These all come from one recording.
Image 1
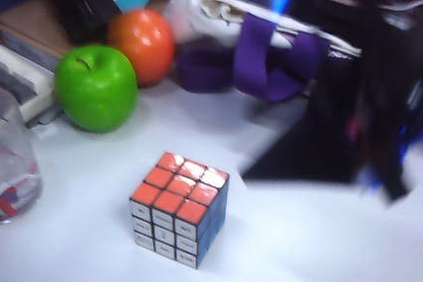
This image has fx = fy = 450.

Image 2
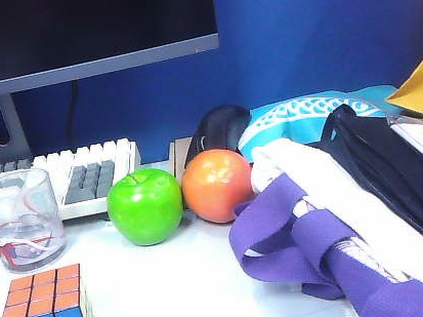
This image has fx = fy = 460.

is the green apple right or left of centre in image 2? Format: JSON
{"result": "left"}

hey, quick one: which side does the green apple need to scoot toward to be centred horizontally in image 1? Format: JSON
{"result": "right"}

